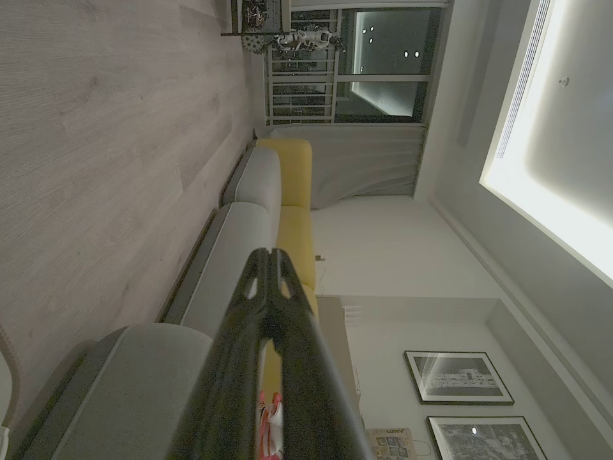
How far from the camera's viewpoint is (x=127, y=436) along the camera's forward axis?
0.50m

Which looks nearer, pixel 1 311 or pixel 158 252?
pixel 1 311

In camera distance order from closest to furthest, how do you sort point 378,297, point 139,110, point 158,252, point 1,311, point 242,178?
point 1,311, point 139,110, point 158,252, point 242,178, point 378,297

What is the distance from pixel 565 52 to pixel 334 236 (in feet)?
8.69

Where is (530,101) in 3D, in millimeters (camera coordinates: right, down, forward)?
(2167, -1251, 3112)

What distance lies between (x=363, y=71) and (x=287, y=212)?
2092mm

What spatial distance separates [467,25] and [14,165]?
13.885ft

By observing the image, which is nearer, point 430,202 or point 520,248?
point 520,248

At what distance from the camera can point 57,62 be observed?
1.929 ft

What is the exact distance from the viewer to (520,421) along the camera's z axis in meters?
2.18

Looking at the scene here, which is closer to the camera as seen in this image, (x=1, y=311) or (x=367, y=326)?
(x=1, y=311)

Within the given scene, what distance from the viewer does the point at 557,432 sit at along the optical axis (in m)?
2.13

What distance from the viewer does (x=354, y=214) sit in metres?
3.95

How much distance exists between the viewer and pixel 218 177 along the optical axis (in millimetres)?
2014

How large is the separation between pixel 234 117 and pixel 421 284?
215.9cm

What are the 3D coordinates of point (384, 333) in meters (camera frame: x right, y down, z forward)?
(0.655, 0.872, 2.738)

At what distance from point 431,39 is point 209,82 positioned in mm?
3157

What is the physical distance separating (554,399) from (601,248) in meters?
1.18

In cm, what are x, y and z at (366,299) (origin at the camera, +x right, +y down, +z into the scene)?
(49.0, 58.1, 268.2)

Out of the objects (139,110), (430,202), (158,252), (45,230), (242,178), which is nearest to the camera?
(45,230)

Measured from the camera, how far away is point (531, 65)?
3.01m

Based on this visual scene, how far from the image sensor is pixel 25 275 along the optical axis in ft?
1.75

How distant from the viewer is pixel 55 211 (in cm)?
60.8
